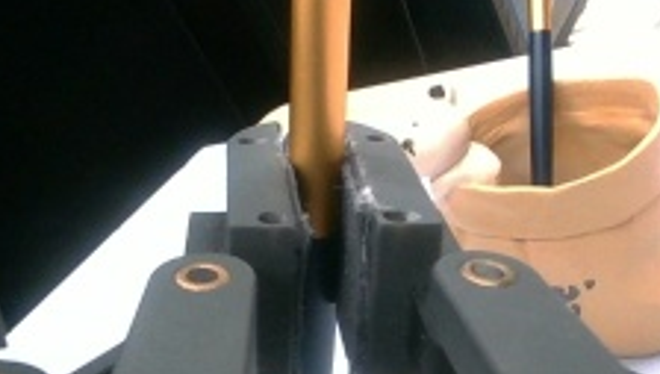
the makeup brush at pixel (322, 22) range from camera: 10 centimetres
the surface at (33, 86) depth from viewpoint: 114 centimetres
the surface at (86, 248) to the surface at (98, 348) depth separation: 82 centimetres
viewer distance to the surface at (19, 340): 45 centimetres
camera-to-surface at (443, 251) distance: 8 centimetres
